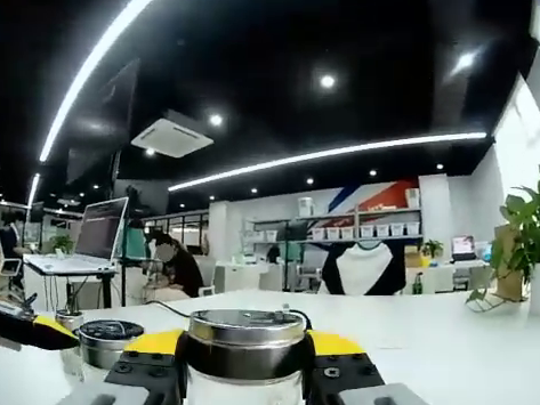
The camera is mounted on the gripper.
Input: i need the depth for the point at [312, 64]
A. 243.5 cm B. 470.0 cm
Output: A. 243.5 cm
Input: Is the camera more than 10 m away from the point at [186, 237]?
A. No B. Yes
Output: A. No
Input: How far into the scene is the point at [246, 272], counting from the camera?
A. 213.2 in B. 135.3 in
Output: B. 135.3 in
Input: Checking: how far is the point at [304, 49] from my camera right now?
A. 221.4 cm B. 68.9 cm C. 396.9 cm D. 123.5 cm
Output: A. 221.4 cm
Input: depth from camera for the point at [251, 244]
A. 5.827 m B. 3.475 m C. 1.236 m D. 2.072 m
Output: A. 5.827 m
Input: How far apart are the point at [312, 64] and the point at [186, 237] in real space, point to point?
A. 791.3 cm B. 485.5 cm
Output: B. 485.5 cm
